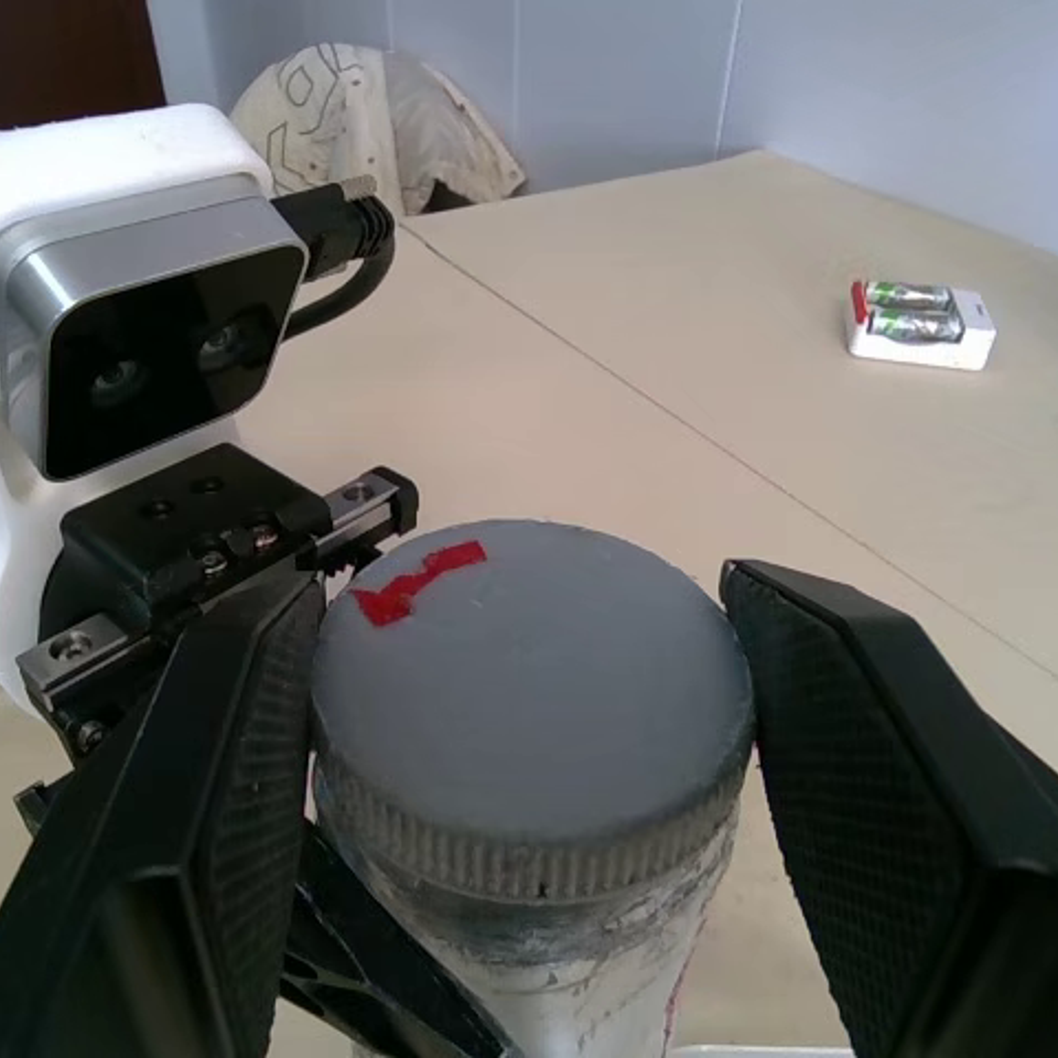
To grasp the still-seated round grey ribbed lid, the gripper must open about 4.5cm.
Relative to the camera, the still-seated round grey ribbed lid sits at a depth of 8.9cm.
